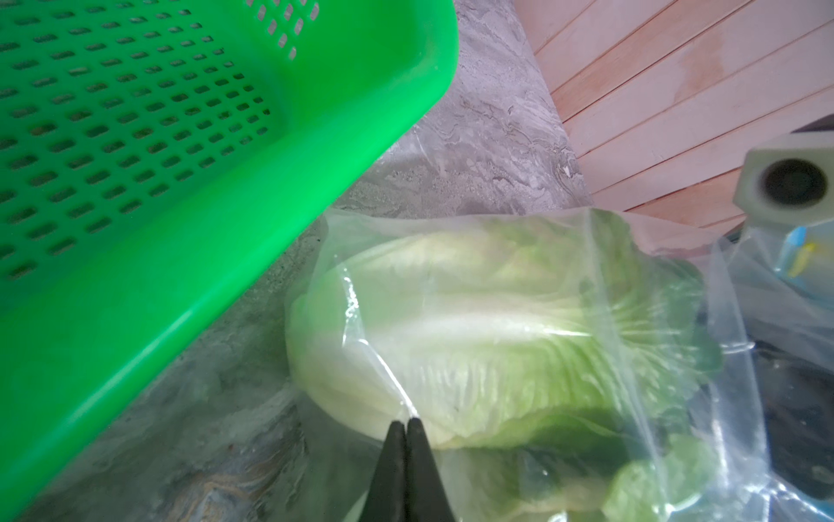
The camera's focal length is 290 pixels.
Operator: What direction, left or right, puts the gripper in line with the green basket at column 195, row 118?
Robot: left
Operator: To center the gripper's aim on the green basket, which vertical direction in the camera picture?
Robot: up
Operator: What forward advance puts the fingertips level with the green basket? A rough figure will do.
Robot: 85 millimeters
